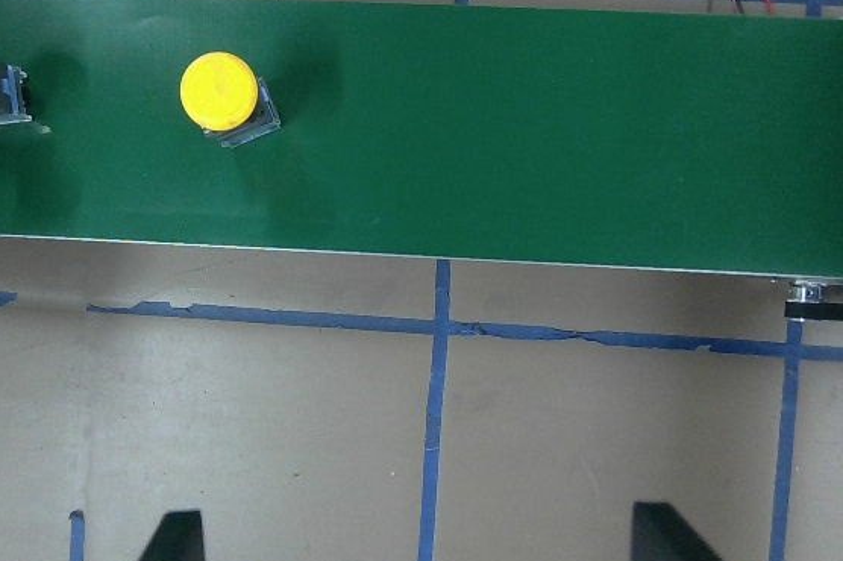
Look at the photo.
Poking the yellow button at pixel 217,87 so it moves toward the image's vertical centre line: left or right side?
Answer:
left
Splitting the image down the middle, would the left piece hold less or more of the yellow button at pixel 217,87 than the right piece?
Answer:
more
